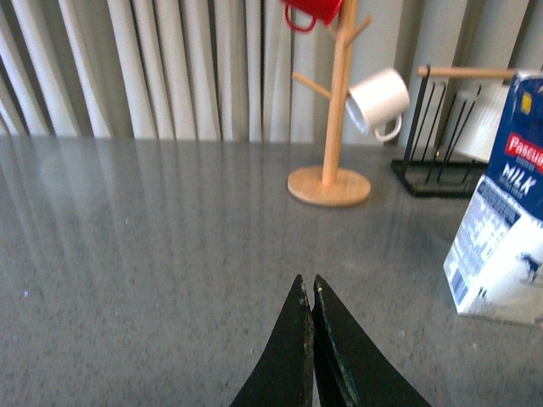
Of pixel (16, 57) and pixel (450, 197), which lies nearer to the camera?

pixel (450, 197)

camera to pixel (101, 62) distance pls
I need it in inches.

26.0

Give me the range from the camera to pixel (447, 107). I need it in inches.

25.5

